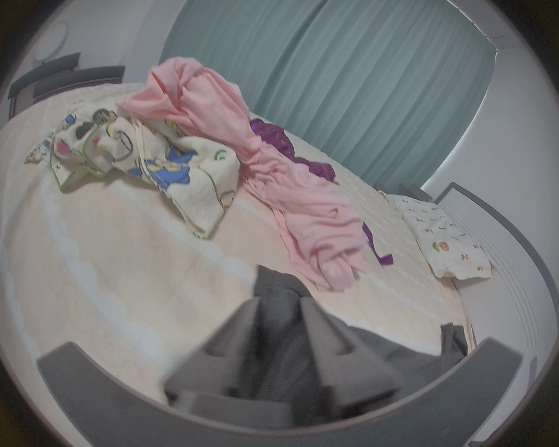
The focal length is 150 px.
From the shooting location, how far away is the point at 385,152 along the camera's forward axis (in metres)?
1.040

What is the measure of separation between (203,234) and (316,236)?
0.097 meters

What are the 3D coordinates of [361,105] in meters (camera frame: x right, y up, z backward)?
(0.641, 0.922, -0.898)

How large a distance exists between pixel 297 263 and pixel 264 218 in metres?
0.064

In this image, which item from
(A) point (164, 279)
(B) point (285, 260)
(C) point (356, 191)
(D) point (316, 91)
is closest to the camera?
(A) point (164, 279)

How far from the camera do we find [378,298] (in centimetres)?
16.7

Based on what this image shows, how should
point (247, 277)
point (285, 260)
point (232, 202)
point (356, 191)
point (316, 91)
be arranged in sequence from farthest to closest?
point (316, 91)
point (356, 191)
point (232, 202)
point (285, 260)
point (247, 277)

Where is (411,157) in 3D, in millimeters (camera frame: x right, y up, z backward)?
(1145, 577, -975)

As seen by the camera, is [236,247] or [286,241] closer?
[236,247]

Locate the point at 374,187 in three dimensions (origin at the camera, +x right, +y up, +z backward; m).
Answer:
(0.883, 0.337, -1.235)

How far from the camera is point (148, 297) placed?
0.069 m

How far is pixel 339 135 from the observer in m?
1.086

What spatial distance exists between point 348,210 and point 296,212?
55mm

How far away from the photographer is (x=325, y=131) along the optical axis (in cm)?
110.1

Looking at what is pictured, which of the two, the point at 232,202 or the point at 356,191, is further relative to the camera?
the point at 356,191

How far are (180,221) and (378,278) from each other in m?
0.263

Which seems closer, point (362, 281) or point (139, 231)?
point (139, 231)

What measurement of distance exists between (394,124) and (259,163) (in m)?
1.379

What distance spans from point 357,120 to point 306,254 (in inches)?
52.62

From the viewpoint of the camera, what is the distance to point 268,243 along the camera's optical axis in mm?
149

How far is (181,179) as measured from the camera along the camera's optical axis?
102mm

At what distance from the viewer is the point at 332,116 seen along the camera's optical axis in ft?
3.341

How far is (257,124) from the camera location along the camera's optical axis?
229 millimetres
